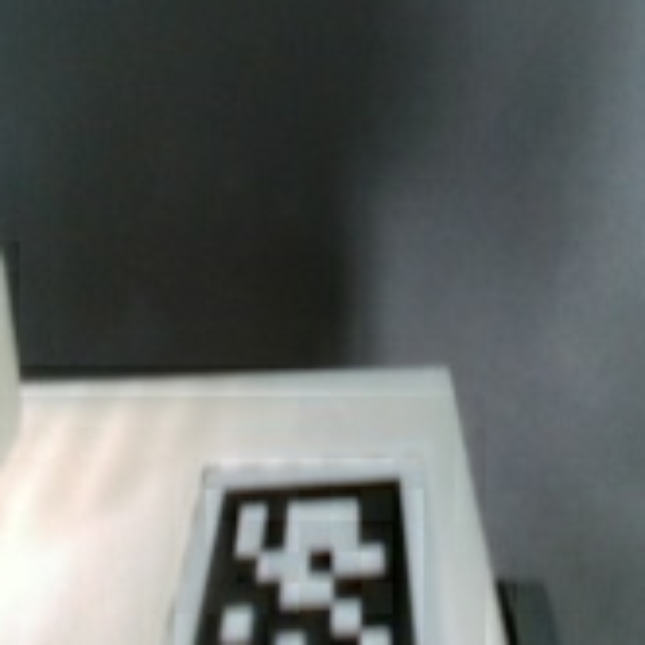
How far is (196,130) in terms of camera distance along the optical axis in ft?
0.345

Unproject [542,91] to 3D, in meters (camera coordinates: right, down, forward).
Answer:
(0.038, -0.022, 0.103)

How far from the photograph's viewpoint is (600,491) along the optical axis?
12.0 cm

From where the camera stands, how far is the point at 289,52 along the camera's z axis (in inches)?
4.02

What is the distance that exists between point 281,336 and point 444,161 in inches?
1.35

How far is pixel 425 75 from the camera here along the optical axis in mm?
103

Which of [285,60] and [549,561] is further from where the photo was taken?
[549,561]

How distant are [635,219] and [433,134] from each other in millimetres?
39

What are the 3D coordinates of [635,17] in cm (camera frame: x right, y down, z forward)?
(5.3, -2.9, 10.0)

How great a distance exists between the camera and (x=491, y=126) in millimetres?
105

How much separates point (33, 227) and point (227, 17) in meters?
0.039

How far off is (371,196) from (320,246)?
0.034ft

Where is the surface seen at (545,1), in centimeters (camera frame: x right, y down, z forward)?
(3.7, -3.0, 10.0)

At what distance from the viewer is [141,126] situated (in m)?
0.105

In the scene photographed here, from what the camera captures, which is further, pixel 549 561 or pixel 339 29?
pixel 549 561

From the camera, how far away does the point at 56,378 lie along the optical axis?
115 mm

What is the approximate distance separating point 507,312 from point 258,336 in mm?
46

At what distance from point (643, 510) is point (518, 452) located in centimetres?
2.8

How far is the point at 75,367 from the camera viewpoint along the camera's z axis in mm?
115

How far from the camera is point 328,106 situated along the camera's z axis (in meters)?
0.104
